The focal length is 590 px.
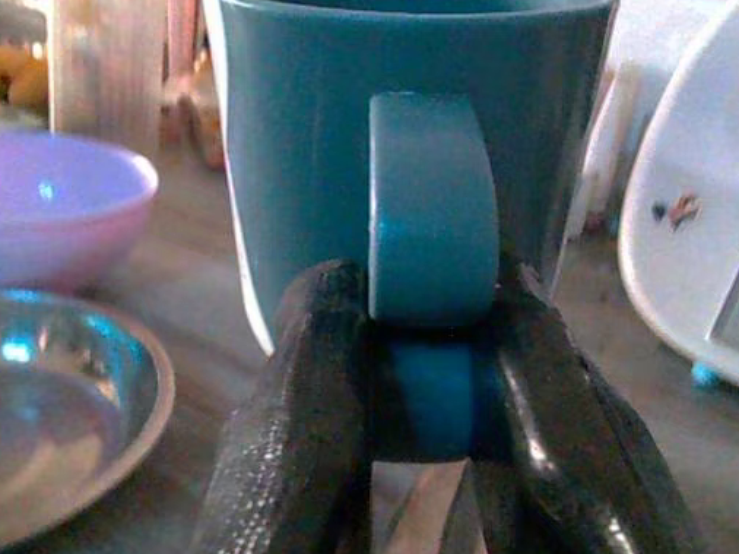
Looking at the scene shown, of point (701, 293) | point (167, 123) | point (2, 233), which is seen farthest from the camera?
point (167, 123)

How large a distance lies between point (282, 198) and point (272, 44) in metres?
0.03

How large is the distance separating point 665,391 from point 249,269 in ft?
1.03

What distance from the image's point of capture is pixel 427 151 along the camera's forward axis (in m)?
0.07

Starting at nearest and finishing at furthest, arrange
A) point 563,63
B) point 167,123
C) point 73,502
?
point 563,63, point 73,502, point 167,123

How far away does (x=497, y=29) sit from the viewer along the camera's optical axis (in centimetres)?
8.2

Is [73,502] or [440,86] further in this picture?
[73,502]

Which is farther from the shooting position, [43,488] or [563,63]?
[43,488]

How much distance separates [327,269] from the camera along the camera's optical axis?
8.9 cm

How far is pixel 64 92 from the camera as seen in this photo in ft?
1.59

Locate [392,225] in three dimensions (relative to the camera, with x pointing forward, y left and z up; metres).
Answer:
(0.068, -0.003, 0.006)

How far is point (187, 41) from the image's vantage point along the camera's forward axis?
1.828 feet

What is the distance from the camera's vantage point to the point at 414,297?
0.232ft

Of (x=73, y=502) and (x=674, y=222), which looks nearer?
(x=73, y=502)

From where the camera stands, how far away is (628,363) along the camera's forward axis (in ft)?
1.24

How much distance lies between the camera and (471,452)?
0.08 m

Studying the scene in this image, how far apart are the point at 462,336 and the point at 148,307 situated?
11.73 inches

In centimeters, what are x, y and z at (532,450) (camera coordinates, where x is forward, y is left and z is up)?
(6.1, -1.7, -1.8)

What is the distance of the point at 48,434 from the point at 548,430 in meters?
0.24

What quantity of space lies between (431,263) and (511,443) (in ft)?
0.07

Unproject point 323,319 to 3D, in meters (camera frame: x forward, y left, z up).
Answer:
(0.074, 0.006, -0.005)

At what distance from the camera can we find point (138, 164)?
355 millimetres

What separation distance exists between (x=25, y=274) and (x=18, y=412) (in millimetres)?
64
